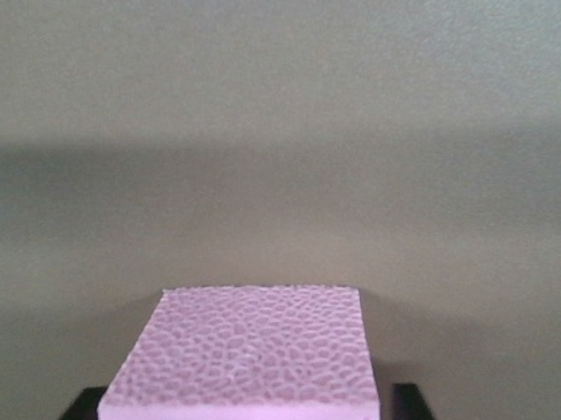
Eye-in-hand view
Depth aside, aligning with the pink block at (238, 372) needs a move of 0.1 centimetres to the left and 2.7 centimetres up.
